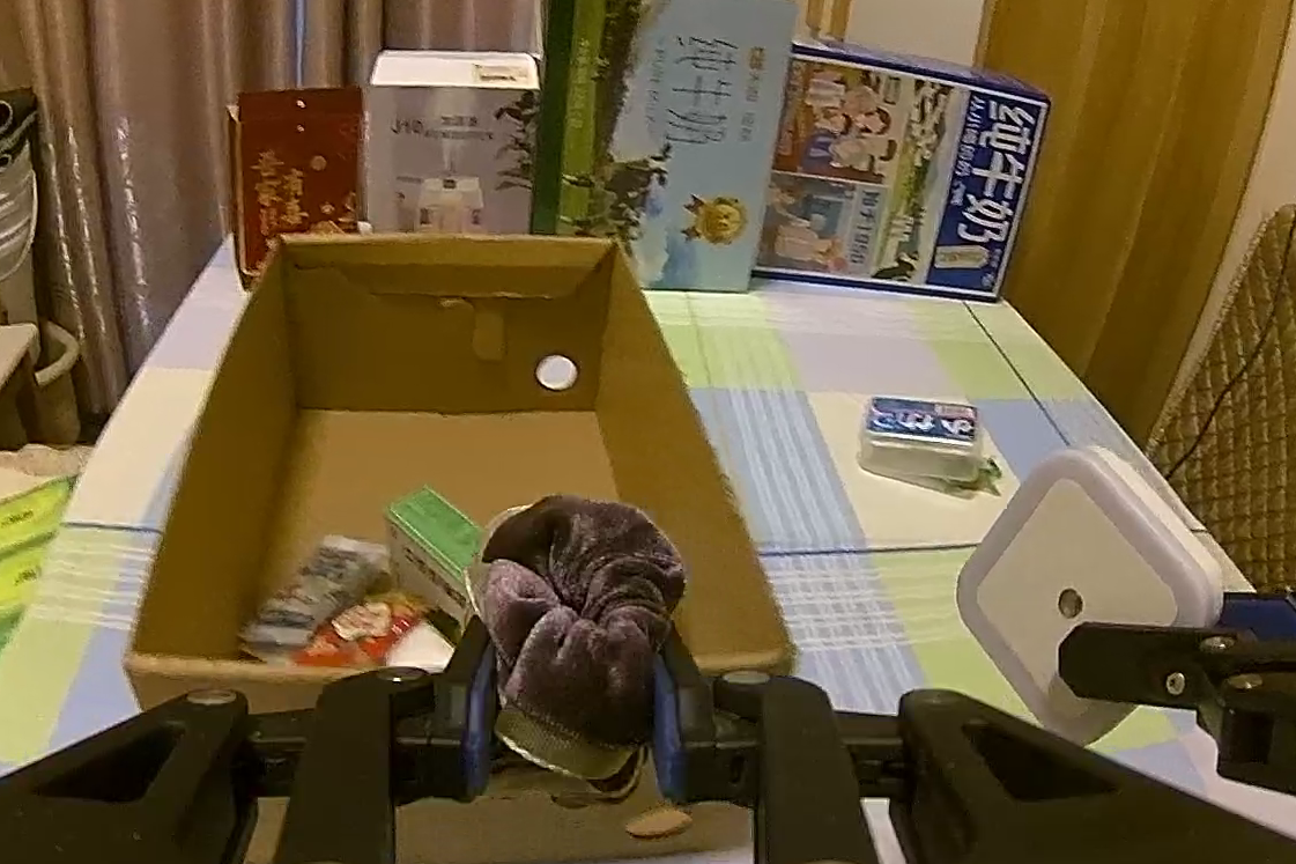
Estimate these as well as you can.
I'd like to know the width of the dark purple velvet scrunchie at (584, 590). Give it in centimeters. 3.0
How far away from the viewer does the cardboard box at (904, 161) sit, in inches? 29.2
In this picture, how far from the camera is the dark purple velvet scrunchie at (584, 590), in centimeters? 14.6
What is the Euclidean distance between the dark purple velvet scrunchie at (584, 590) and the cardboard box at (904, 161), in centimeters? 72.4
